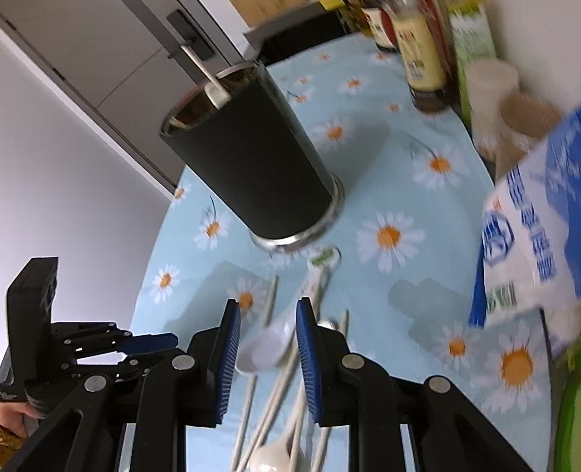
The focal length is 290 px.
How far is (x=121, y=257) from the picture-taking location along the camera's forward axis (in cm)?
142.7

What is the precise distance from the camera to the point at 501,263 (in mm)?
167

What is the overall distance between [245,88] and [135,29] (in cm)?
126.9

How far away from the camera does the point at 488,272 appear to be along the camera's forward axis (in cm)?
17.9

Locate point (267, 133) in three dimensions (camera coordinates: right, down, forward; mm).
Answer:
(-17, -79, 214)

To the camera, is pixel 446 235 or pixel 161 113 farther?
pixel 161 113

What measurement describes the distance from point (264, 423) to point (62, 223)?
1.46 metres

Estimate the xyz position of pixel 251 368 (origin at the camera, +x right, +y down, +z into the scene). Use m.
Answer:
(-0.033, 0.120, 0.241)

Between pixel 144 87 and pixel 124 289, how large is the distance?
1.09m

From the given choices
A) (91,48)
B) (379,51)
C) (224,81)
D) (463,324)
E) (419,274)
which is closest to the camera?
(463,324)

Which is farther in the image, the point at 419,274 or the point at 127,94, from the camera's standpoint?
the point at 127,94

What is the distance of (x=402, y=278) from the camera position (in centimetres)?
22.8

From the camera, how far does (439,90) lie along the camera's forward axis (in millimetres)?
281

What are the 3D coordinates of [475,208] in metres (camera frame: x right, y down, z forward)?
(0.169, -0.024, 0.224)

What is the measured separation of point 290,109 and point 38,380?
0.994 feet

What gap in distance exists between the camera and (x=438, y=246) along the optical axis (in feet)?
0.74

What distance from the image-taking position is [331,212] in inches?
11.63

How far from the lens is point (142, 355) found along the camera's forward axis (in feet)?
0.69

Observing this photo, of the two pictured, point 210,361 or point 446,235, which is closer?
point 210,361

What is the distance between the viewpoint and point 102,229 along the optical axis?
52.71 inches

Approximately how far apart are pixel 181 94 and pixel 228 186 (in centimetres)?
127.5

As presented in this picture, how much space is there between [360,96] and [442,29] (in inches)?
7.26

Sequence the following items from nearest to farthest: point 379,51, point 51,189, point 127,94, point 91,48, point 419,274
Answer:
point 419,274 → point 379,51 → point 91,48 → point 51,189 → point 127,94
